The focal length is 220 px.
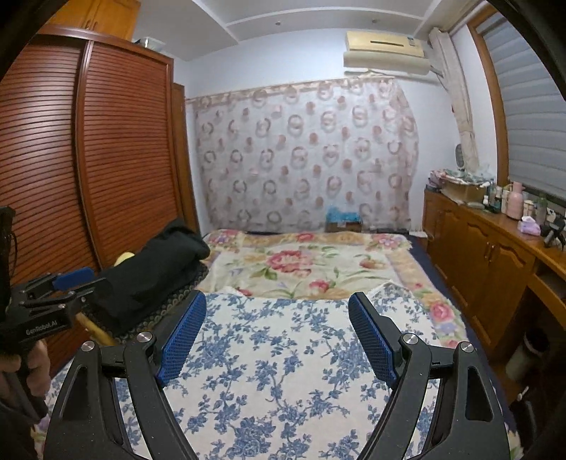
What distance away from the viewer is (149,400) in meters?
0.044

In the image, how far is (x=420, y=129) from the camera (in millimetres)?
1609

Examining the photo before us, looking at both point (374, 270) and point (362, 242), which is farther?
point (362, 242)

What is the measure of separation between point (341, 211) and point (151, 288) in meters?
1.956

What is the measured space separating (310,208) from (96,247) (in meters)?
1.845

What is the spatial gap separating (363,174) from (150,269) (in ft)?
6.494

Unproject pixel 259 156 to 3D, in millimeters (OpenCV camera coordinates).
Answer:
(-177, -784, 2074)

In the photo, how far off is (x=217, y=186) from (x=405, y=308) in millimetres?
2211

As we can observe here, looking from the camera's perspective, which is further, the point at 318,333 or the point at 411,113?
the point at 411,113

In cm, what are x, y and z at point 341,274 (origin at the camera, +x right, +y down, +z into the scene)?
(31.6, 19.3, 102.0)

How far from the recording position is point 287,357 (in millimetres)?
306

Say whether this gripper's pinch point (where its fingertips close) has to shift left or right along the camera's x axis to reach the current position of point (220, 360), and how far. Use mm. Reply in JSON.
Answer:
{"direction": "left", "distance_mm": 93}

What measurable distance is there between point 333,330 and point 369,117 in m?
2.002

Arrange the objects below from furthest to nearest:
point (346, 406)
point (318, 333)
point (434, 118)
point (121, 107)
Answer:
point (434, 118) > point (121, 107) > point (318, 333) > point (346, 406)

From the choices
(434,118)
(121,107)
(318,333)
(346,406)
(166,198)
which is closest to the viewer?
(346,406)

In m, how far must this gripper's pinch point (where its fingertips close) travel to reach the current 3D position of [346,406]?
0.220

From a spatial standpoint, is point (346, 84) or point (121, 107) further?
point (346, 84)

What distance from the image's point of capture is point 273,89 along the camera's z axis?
1.801 m

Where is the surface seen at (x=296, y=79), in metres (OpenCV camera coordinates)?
(0.188, -1.508, 1.727)

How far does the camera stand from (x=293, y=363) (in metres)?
0.293

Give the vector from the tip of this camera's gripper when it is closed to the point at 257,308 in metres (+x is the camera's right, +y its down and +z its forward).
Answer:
(-0.041, 0.115, 0.305)

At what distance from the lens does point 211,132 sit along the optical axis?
2.067 m

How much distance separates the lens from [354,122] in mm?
1762

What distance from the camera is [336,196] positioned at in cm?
204.5

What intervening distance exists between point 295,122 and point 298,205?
32.51 inches

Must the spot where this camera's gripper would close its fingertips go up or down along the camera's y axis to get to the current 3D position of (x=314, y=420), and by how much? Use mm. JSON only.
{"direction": "down", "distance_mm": 195}

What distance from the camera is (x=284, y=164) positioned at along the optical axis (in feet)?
6.739
